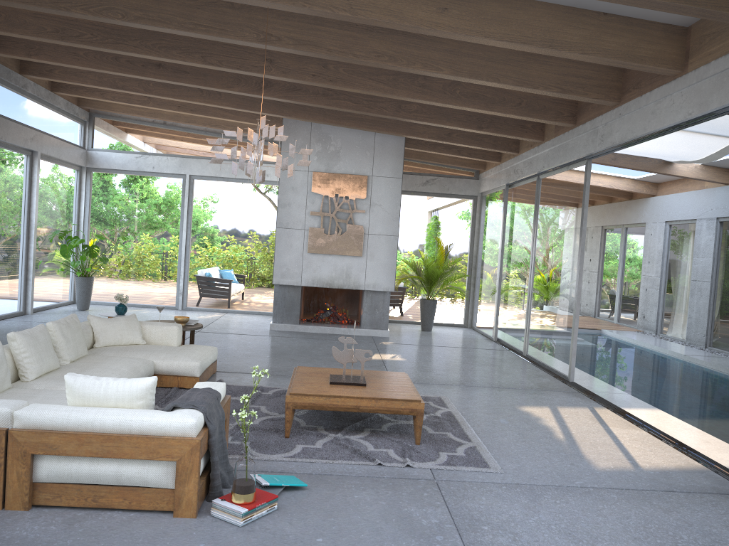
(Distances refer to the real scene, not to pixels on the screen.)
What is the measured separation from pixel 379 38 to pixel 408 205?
21.3 ft

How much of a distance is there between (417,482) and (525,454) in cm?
113

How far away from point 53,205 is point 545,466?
9.95 m

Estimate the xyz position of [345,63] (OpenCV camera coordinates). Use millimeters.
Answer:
(-224, -2489, 7496)

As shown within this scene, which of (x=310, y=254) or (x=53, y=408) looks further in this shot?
(x=310, y=254)

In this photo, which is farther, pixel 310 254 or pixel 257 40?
pixel 310 254

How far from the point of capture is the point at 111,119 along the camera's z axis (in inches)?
484

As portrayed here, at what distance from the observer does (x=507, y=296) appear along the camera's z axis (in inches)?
422

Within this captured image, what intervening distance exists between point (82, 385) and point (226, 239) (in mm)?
9286

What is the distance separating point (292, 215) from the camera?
10476 mm

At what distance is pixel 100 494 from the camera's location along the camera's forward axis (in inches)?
130

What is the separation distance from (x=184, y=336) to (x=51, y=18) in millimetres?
4008

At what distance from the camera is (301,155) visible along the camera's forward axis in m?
10.4

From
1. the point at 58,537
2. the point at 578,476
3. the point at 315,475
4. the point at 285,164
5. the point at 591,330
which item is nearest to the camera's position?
the point at 58,537

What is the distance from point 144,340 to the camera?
660cm

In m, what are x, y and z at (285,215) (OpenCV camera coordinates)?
(-1.32, -0.95, 10.47)

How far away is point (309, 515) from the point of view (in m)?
3.44

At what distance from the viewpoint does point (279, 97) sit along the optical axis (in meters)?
8.63

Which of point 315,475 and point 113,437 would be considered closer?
point 113,437

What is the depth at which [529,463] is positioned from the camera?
15.0 feet

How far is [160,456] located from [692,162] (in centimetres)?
1052

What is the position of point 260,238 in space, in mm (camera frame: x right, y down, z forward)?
(-2068, -689, 12602)

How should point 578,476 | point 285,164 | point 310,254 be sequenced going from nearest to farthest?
point 578,476 < point 285,164 < point 310,254
